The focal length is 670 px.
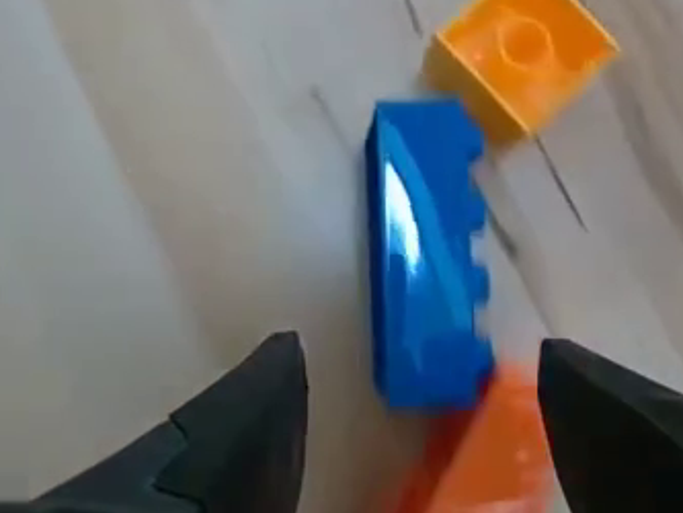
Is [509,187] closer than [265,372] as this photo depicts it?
No

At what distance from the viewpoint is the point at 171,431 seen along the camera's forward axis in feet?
0.243

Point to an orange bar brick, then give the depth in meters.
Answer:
(464, 489), 0.139 meters

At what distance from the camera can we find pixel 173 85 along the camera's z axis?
17.7 centimetres

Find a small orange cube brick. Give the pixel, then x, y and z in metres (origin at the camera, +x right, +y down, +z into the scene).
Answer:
(524,44), at (0.044, -0.051, 0.159)

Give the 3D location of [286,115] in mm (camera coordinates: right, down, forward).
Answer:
(-14, -37, 177)

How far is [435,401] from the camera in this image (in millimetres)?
140

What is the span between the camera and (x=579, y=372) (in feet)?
0.292

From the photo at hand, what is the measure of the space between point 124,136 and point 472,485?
0.121 meters

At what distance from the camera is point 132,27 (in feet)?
0.583

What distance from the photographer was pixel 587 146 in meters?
0.179

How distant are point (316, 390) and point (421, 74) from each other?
0.088 meters

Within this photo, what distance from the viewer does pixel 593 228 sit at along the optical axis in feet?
0.582

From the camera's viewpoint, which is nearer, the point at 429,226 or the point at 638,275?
the point at 429,226

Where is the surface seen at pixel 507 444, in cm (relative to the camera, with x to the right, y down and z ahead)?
(3.5, 4.0, 14.0)

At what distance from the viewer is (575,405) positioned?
8.9 cm

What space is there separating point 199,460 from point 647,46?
0.565 feet

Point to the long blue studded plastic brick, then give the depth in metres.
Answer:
[427,267], 0.143 metres

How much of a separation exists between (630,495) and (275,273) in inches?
4.43

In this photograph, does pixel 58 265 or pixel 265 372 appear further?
pixel 58 265
